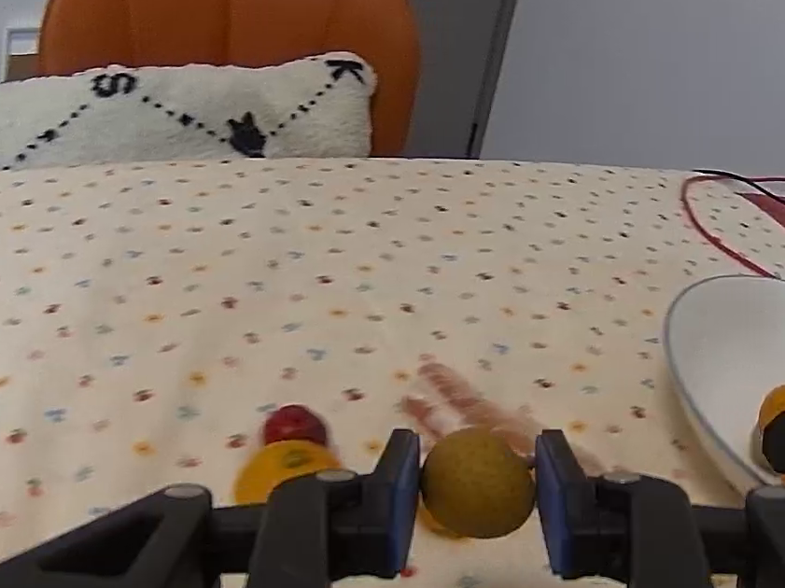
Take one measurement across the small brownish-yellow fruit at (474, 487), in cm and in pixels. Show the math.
Actual size: about 2.1 cm
Edges: (439, 523), (512, 450)
Size in pixels = sqrt((512 - 439)^2 + (523 - 450)^2) = 103 px
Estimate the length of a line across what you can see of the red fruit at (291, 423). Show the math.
Actual size: about 2.2 cm
Edges: (264, 423), (325, 425)
Size in pixels = sqrt((325 - 264)^2 + (425 - 423)^2) = 61 px
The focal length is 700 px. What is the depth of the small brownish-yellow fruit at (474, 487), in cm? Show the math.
Distance from the camera = focal length * actual size / size in pixels = 700 * 2.1 / 103 = 14.3 cm
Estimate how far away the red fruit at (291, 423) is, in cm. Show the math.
Distance from the camera = focal length * actual size / size in pixels = 700 * 2.2 / 61 = 25.2 cm
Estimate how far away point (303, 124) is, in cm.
77.8
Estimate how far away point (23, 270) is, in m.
0.300
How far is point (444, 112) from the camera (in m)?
2.065
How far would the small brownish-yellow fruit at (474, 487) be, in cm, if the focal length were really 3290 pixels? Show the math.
Distance from the camera = focal length * actual size / size in pixels = 3290 * 2.1 / 103 = 67.1 cm
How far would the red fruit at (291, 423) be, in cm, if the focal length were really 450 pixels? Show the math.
Distance from the camera = focal length * actual size / size in pixels = 450 * 2.2 / 61 = 16.2 cm
